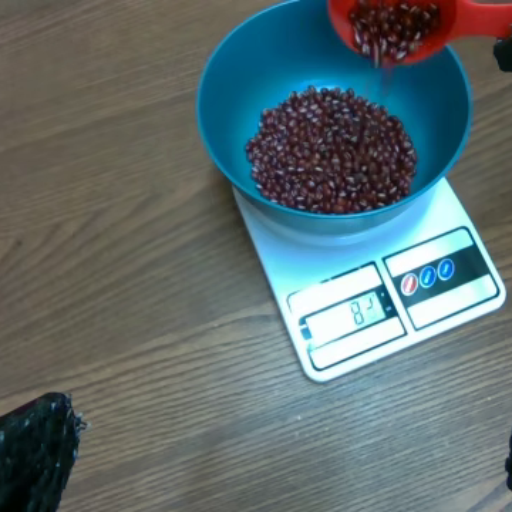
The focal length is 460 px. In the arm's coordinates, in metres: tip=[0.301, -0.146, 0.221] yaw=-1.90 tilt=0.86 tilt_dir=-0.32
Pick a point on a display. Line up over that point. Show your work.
Display: pixel (350, 313)
Going straight down, the gripper lands at: (304, 444)
Offset right in the image ≈ 0.031 m
Offset up in the image ≈ 0.083 m
Image right, in the arm's axes = (cos(yaw), sin(yaw)) = (cos(-1.90), sin(-1.90)) = (-0.323, -0.946)
Image up, in the arm's axes = (-sin(yaw), cos(yaw)) = (0.946, -0.323)
Move = offset right · image right + offset up · image up = 0.031 · (-0.323, -0.946) + 0.083 · (0.946, -0.323) = (0.069, -0.056) m
Target = tip + move = (0.301, -0.146) + (0.069, -0.056) = (0.370, -0.202) m
Distance to move = √(0.069² + (-0.056)²) = 0.089 m
Lined up to begin with (within 0.02 m)? 0.089 ≥ 0.02, so no
